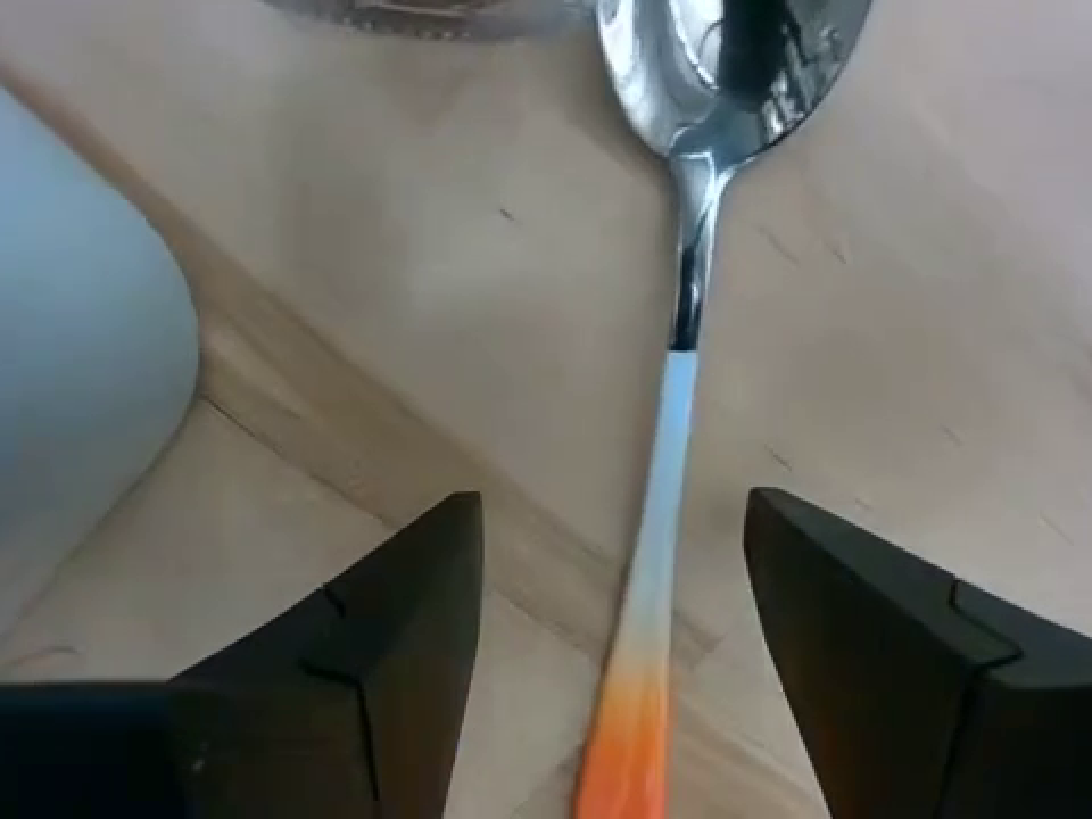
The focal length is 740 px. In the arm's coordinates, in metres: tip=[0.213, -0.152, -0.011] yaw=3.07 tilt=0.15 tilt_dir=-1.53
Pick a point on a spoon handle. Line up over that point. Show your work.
Spoon handle: pixel (647, 615)
Spot straight below the gripper: (632, 533)
Gap right in the picture ≈ 0.003 m
Gap up in the picture ≈ -0.013 m
Picture right, in the arm's axes = (cos(yaw), sin(yaw)) = (cos(3.07), sin(3.07)) = (-0.997, 0.072)
Picture up, in the arm's axes = (-sin(yaw), cos(yaw)) = (-0.072, -0.997)
Move = gap right × picture right + gap up × picture up = 0.003 × (-0.997, 0.072) + (-0.013) × (-0.072, -0.997) = (-0.002, 0.013) m
Target = tip + move = (0.213, -0.152) + (-0.002, 0.013) = (0.211, -0.139) m
Length of the move = √((-0.002)² + 0.013²) = 0.013 m
Lined up before moving (within 0.02 m)? 0.013 < 0.02, so yes
